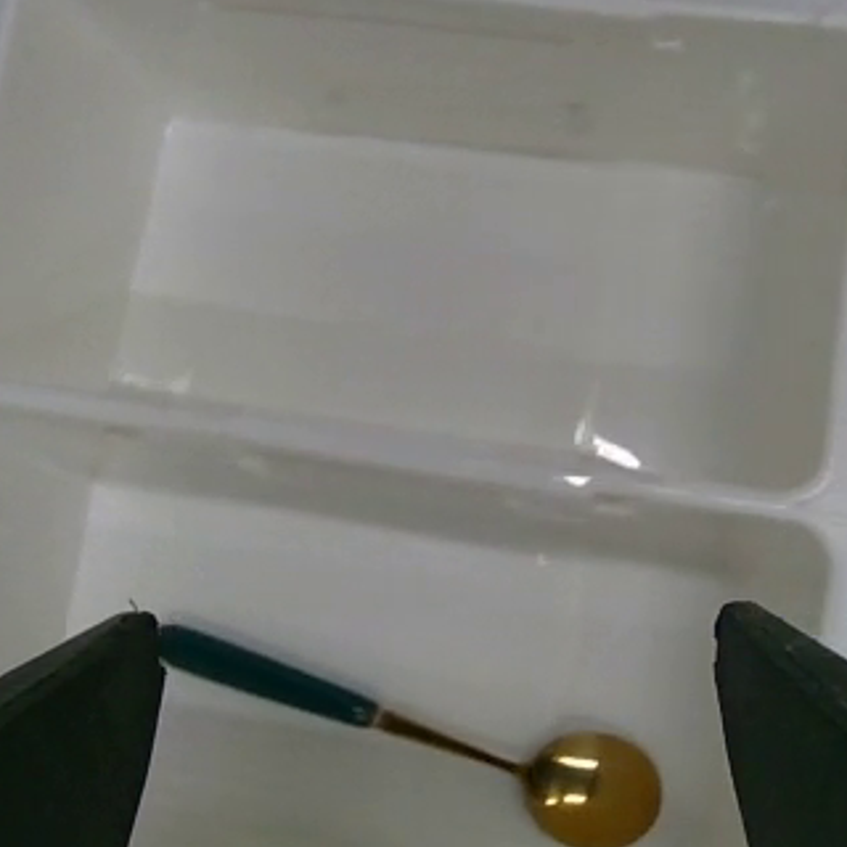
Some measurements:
Relative to the jaws, the side-to-side position of the green handle seen at (271, 676) is 0.065 meters to the left.
Along the gripper's pointing direction, the green handle seen at (271, 676) lies ahead of the fingertips by 0.106 meters.
